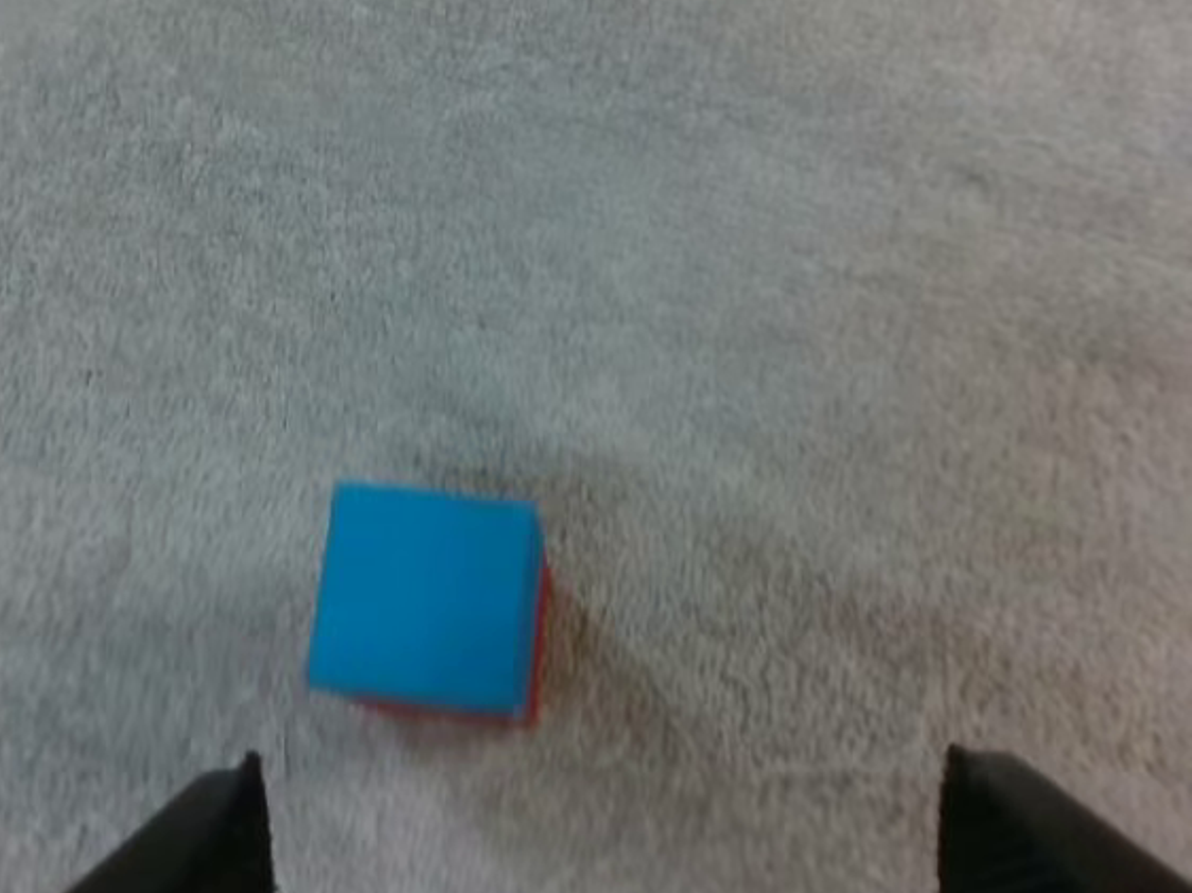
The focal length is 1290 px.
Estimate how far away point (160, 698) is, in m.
0.323
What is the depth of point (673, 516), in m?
0.328
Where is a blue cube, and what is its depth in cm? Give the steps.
Location: (427, 599)
Edges: (419, 709), (446, 493)
Apparent size = √((446 − 419)² + (709 − 493)²) = 218 px
Actual size ≈ 4.2 cm
Distance = focal length × actual size / apparent size = 1290 × 4.2 / 218 = 24.9 cm
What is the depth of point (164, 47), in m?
0.363
